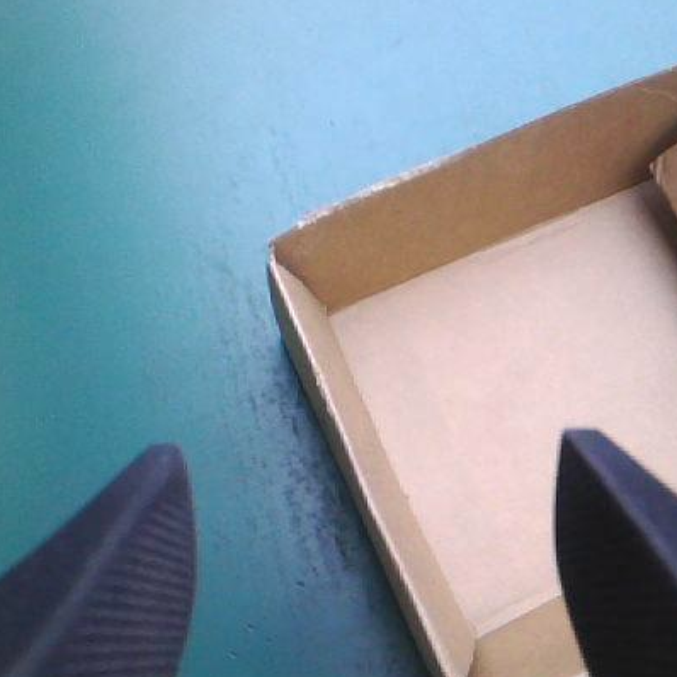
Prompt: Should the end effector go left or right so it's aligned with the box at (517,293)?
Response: right

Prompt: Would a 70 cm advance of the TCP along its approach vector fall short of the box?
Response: no

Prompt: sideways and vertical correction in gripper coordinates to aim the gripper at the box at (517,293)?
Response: right by 8.6 cm / down by 10.2 cm

